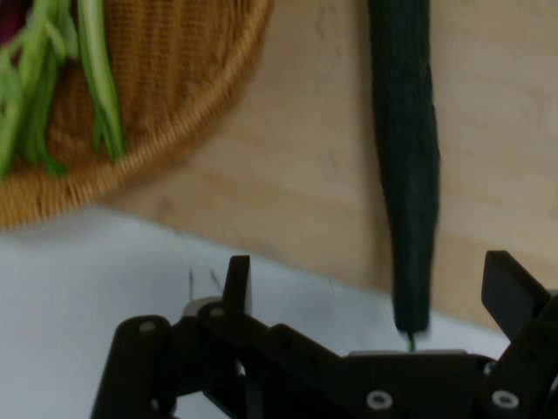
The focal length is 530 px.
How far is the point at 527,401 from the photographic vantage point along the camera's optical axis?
92 millimetres

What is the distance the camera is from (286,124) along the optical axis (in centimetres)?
34.6

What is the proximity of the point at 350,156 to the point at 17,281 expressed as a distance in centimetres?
23.8

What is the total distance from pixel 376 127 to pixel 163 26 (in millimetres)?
161

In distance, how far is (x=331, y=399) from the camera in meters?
0.096

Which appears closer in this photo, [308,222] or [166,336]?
[166,336]

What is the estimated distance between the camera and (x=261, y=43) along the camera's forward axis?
0.338 m

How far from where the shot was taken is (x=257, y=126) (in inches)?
13.77

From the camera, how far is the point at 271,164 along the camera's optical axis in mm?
343

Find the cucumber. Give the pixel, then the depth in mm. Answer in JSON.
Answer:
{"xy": [406, 166], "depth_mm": 292}

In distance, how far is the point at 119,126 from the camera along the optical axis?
33.8 centimetres

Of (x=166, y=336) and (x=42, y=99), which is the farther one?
(x=42, y=99)

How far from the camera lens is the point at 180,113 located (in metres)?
0.319

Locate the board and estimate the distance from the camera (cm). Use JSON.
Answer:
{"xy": [296, 175], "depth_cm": 33.9}

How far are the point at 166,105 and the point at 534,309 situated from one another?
270mm

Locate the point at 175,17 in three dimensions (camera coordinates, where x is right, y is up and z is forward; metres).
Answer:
(-0.070, 0.128, 0.356)

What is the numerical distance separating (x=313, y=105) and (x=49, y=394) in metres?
0.253

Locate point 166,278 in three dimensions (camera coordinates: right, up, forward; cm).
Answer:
(-7.3, -4.5, 34.2)

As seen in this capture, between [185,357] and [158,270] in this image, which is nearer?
[185,357]
